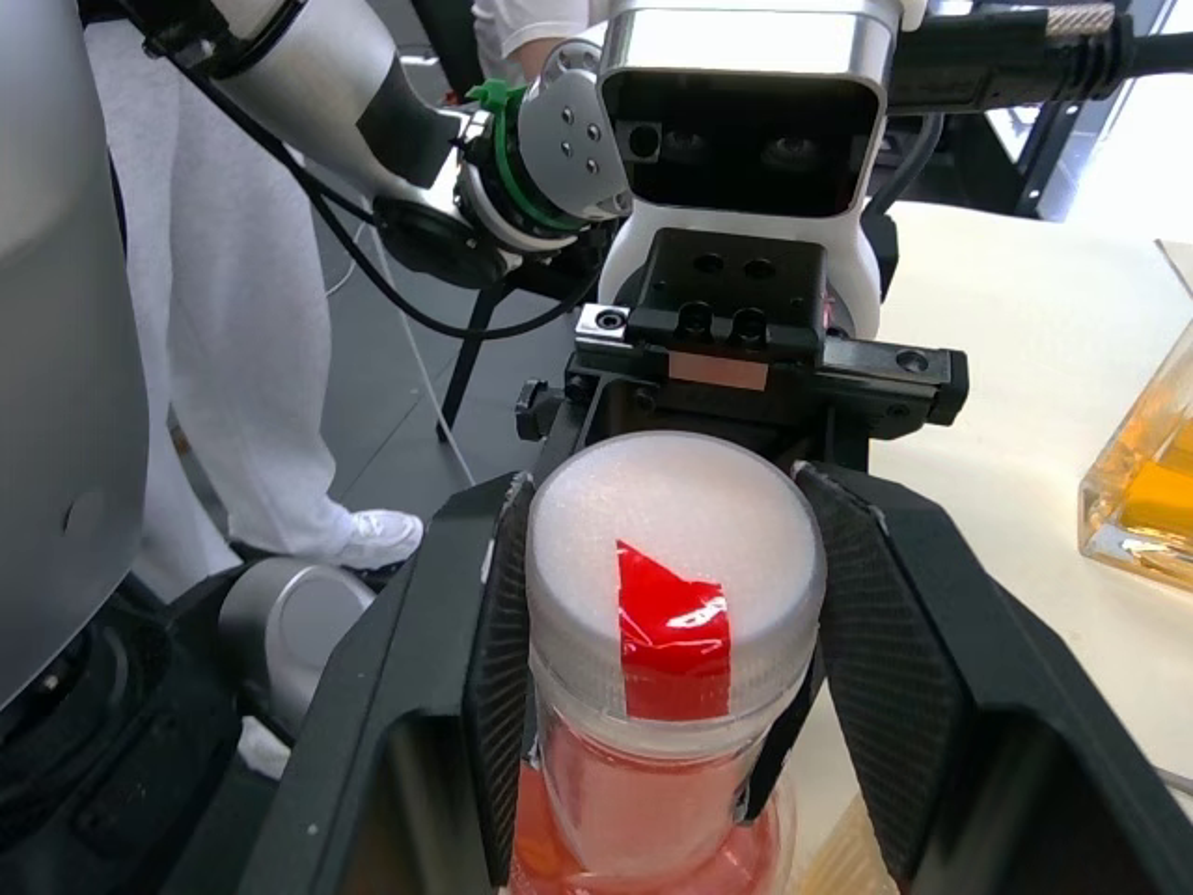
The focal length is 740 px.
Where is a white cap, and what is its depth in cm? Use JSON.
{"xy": [677, 554], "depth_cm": 8.3}
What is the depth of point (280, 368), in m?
0.866
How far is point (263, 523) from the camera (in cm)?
98.2
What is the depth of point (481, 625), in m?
0.066
